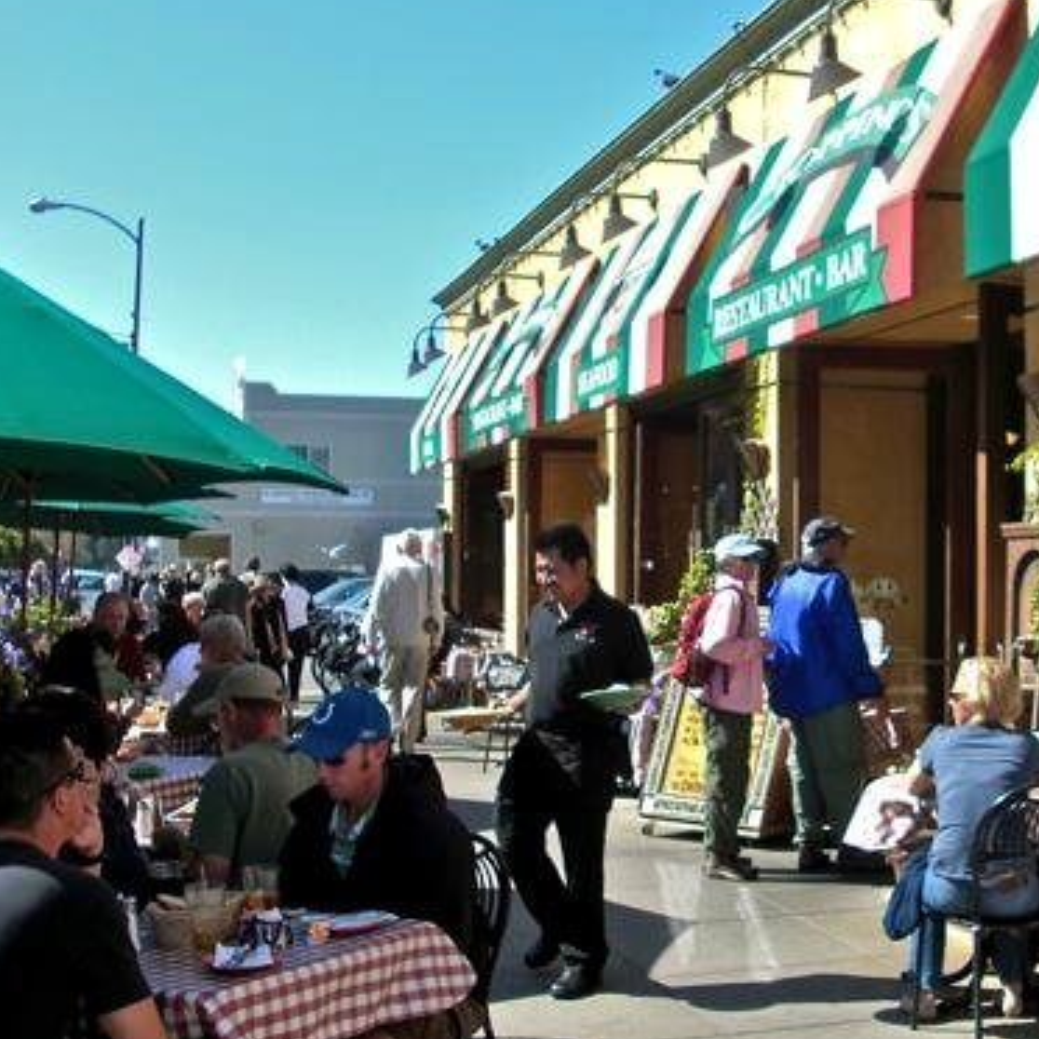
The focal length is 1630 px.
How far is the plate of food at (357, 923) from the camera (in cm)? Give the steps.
Opposite edges: (323, 927), (399, 918)
True size ≈ 18.5 cm
Size in pixels = √((399 - 323)² + (927 - 918)²) = 77 px
Distance = focal length · true size / size in pixels = 1630 · 18.5 / 77 = 391.6 cm
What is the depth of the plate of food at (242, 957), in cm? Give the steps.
Opposite edges: (209, 958), (276, 959)
True size ≈ 15.2 cm
Size in pixels = √((276 - 209)² + (959 - 958)²) = 67 px
Distance = focal length · true size / size in pixels = 1630 · 15.2 / 67 = 369.8 cm
